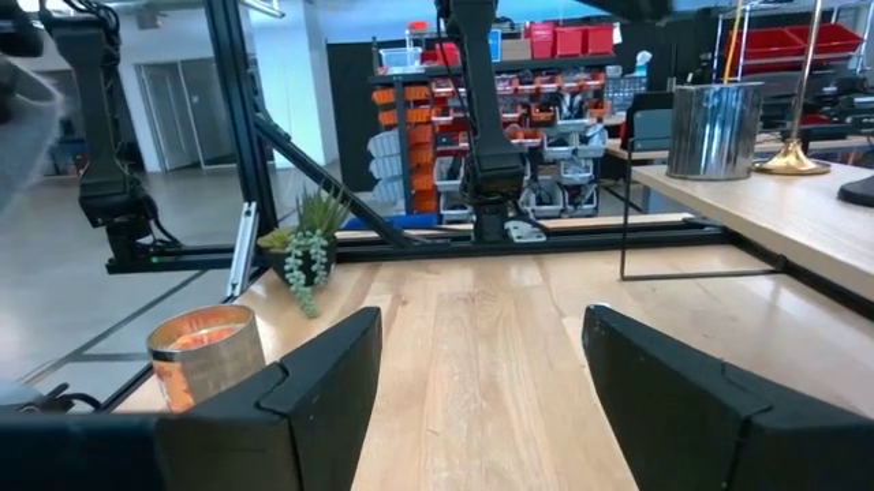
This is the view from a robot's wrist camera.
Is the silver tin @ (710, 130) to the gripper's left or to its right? Right
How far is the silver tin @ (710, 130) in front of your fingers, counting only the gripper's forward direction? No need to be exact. 34 cm
